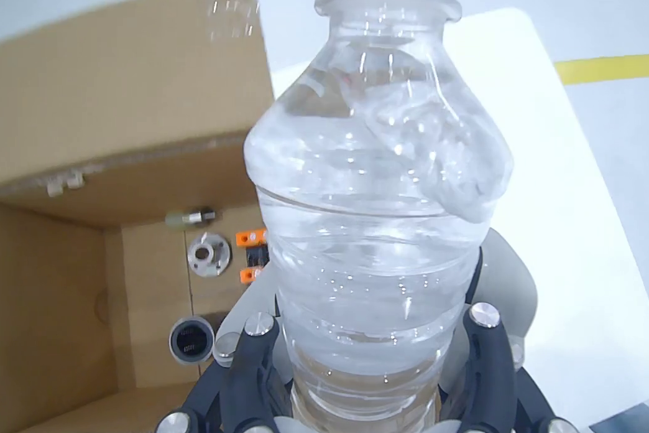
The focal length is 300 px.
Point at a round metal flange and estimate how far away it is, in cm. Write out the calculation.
Pixel: (208, 256)
Edges: (209, 232), (209, 277)
Size in the image = 277 − 232 = 45 px
True size ≈ 5.7 cm
Distance = focal length × true size ÷ size in the image = 300 × 5.7 ÷ 45 = 38.0 cm
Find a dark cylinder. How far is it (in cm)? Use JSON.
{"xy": [190, 342], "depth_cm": 35.3}
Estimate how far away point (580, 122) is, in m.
0.436
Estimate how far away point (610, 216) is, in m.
0.411
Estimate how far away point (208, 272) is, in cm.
39.6
